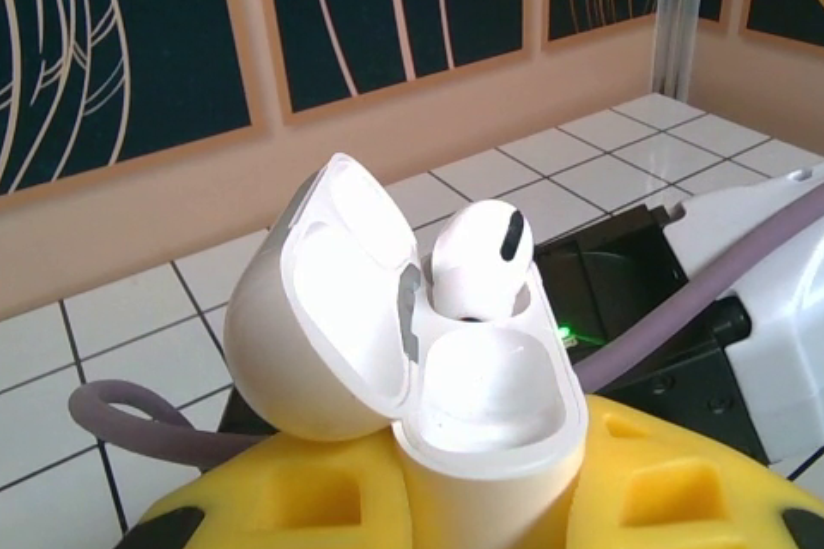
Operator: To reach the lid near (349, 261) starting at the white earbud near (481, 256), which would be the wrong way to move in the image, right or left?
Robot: right
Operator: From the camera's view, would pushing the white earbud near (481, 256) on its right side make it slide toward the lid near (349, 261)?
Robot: yes
